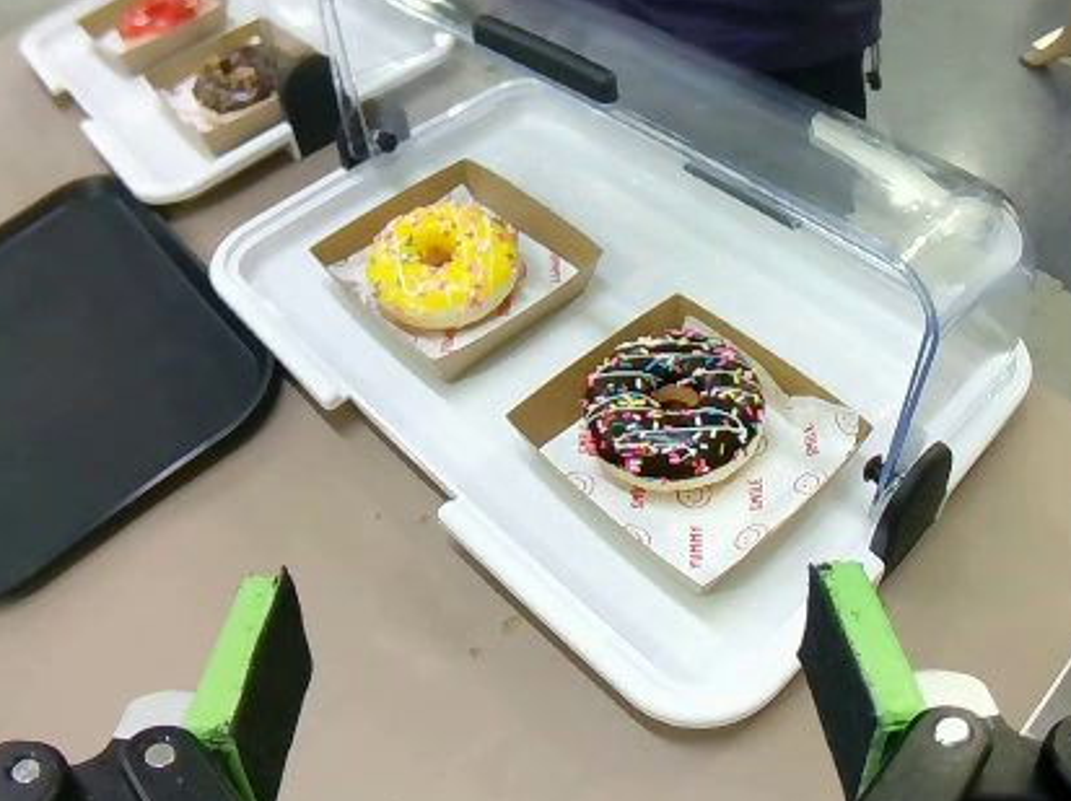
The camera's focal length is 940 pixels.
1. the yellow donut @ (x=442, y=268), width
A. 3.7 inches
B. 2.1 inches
A. 3.7 inches
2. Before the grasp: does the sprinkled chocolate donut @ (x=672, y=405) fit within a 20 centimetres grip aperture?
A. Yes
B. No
A. Yes
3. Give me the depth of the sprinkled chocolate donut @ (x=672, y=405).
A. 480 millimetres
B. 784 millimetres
A. 480 millimetres
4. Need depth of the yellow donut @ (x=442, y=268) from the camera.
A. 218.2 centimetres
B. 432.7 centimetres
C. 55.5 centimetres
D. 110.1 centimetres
C. 55.5 centimetres
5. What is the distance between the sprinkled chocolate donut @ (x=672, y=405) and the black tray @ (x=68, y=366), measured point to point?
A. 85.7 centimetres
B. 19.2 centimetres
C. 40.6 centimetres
C. 40.6 centimetres
